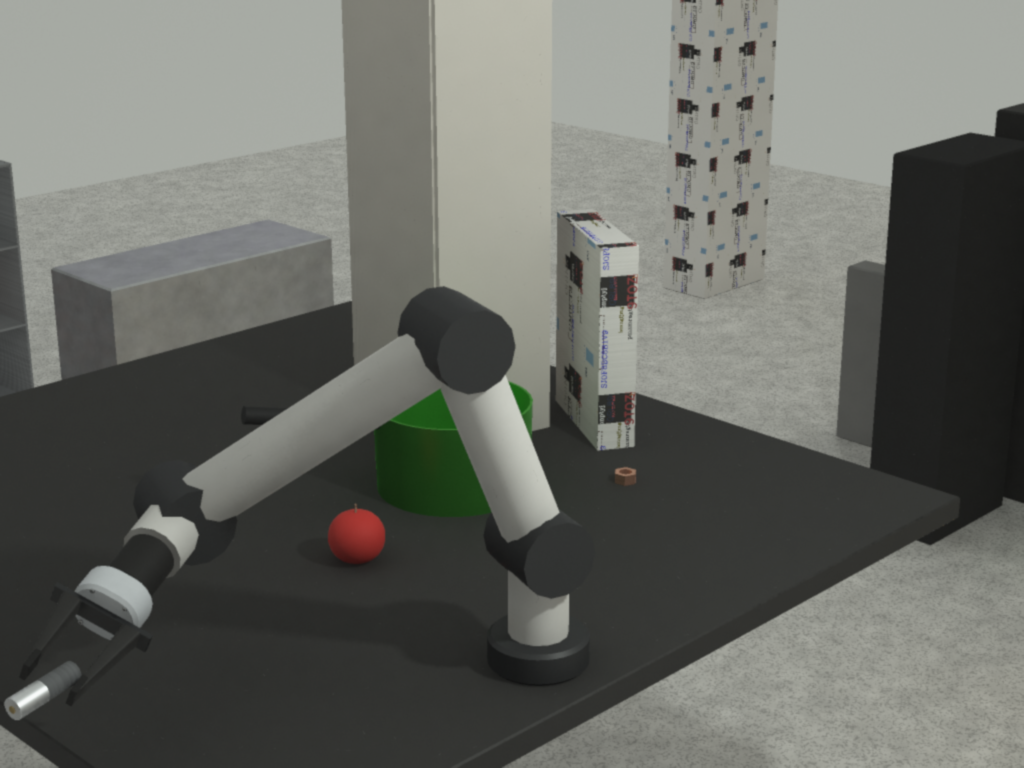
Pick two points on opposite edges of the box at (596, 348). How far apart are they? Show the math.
Physical span ~ 31.6 cm
Edges: (595, 447), (598, 214)
Span in pixels = sqrt((598 - 595)**2 + (447 - 214)**2) = 233 px
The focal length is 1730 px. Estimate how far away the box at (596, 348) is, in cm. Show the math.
Depth = focal length * physical span / span in pixels = 1730 * 31.6 / 233 = 234.6 cm
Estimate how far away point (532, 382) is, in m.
2.350
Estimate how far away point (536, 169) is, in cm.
225.3
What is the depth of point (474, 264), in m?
2.243
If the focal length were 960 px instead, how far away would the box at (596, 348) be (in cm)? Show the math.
Depth = focal length * physical span / span in pixels = 960 * 31.6 / 233 = 130.2 cm
